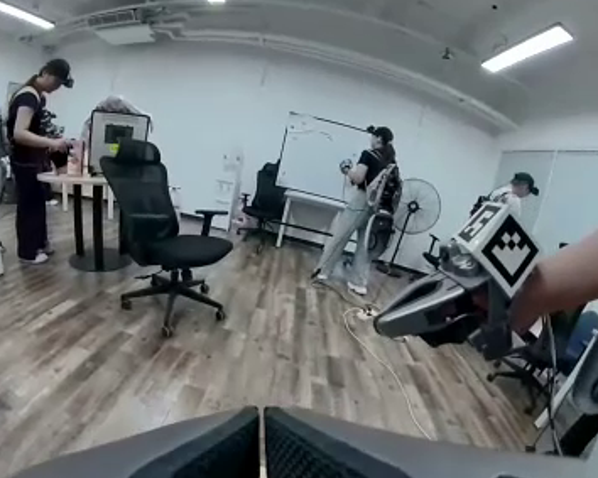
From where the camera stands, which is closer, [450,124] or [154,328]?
[154,328]

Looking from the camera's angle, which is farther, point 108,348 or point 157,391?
point 108,348

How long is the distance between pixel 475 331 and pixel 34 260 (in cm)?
260.5

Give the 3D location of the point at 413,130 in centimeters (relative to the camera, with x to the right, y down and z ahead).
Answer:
(173.7, -166.5, 378.8)

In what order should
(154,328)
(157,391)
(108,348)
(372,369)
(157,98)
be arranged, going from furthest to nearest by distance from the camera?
(157,98) > (372,369) > (154,328) > (108,348) > (157,391)

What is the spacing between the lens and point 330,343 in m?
1.567

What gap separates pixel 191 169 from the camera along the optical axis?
11.990ft

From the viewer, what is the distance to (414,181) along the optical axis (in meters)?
3.668

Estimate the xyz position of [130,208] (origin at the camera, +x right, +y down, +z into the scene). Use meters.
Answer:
(-0.936, -0.206, 1.266)

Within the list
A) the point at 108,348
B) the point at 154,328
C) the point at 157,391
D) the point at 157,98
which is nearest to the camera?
the point at 157,391

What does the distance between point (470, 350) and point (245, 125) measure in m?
3.860

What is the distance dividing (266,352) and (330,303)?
3.279ft

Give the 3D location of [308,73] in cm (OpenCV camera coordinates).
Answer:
(19.4, -242.5, 356.0)

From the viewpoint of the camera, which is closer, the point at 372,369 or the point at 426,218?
the point at 372,369

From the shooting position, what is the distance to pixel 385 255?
408.5 cm

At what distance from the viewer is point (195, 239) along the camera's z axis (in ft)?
4.942

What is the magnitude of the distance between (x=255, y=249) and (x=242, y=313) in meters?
1.577

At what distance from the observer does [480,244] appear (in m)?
0.227

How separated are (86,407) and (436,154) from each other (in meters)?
4.794

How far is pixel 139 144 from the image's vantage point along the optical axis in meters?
1.453

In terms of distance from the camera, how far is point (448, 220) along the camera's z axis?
4.063 metres

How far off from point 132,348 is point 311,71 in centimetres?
406.2

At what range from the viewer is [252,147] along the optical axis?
12.100 ft
